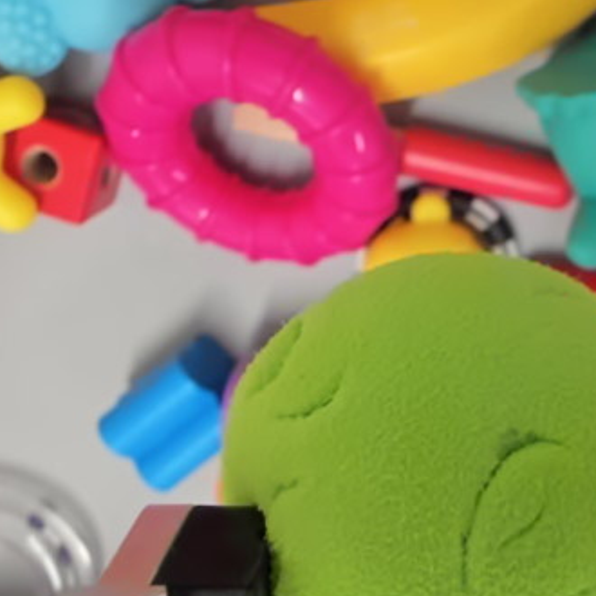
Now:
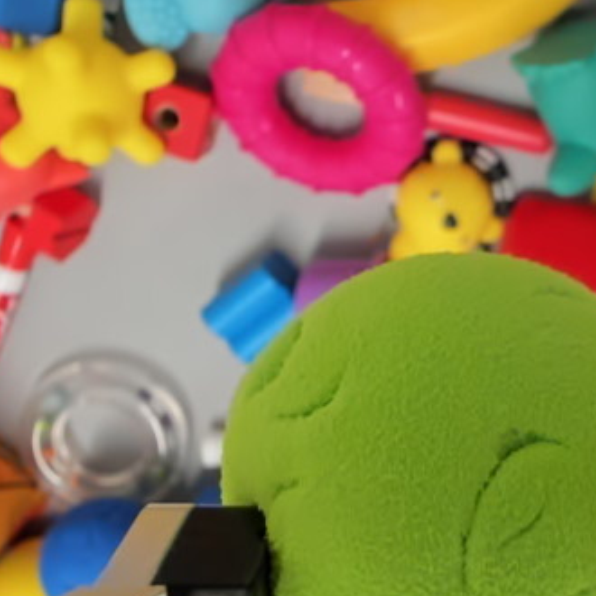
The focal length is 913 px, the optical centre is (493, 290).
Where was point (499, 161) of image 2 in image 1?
[501, 218]
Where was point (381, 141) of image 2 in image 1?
[338, 198]
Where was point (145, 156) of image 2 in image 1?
[11, 219]
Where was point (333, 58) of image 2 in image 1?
[263, 85]
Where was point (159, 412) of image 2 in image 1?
[55, 544]
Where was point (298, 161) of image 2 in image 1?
[227, 223]
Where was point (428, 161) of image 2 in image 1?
[405, 219]
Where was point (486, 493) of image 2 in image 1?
moved
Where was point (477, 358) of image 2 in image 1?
moved
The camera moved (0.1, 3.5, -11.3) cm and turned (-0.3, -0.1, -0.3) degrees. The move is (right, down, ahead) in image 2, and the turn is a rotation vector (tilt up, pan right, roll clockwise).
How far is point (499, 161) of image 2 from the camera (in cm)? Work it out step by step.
Match in image 1: (501, 218)
Lens distortion: small
Corrected for the turn = (501, 218) rotated by (0.3, 0.1, 0.3) degrees = (503, 213)
Parallax in y = 213 − 161 = 52 px
Pixels from centre = 213 − 290 = -77 px
Depth = (focal length × move down − pixels from centre × move ahead) / parallax = (913 × 3.5 − (-77) × (-11.3)) / 52 = (3195.5 − 870.1) / 52 = 2325.4 / 52 = 44.7 cm
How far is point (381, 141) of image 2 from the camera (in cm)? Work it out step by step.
Match in image 1: (338, 198)
Lens distortion: small
Corrected for the turn = (338, 198) rotated by (0.3, 0.1, 0.3) degrees = (340, 192)
Parallax in y = 192 − 141 = 51 px
Pixels from centre = 192 − 290 = -98 px
Depth = (focal length × move down − pixels from centre × move ahead) / parallax = (913 × 3.5 − (-98) × (-11.3)) / 51 = (3195.5 − 1107.4) / 51 = 2088.1 / 51 = 40.9 cm
